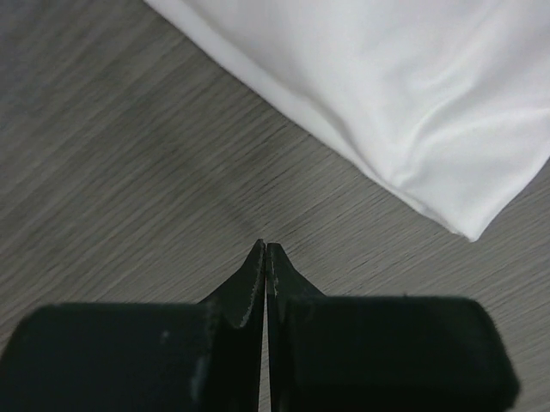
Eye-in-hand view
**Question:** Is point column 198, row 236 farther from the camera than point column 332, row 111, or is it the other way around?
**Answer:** point column 198, row 236

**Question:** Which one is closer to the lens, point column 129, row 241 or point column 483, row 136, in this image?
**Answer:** point column 483, row 136

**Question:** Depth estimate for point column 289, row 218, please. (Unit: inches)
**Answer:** 6.6 inches

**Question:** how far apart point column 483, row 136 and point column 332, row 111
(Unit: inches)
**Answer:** 2.4 inches

